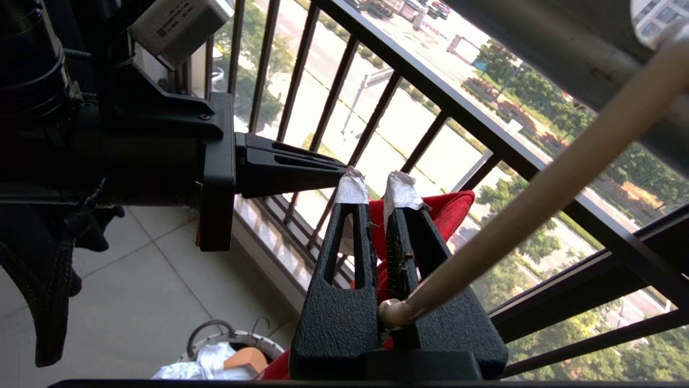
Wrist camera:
Input: From the camera, how far is the surface at 103,297 in cm? Tell me briefly.
Output: 107.3cm.
Input: Compute the depth of the surface at 620,338 in camera coordinates. (Unit: cm) Answer in a sentence.
Output: It's 54.3cm away.
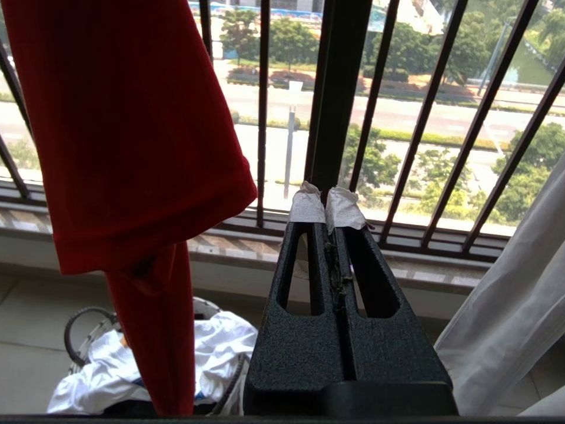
Input: From the camera, how far is the surface at 7,301 in cm? Tell me briefly.
Output: 107.5cm.
Input: Compute the depth of the surface at 12,326 in camera coordinates. (Unit: cm) Answer in a sentence.
Output: It's 102.8cm away.
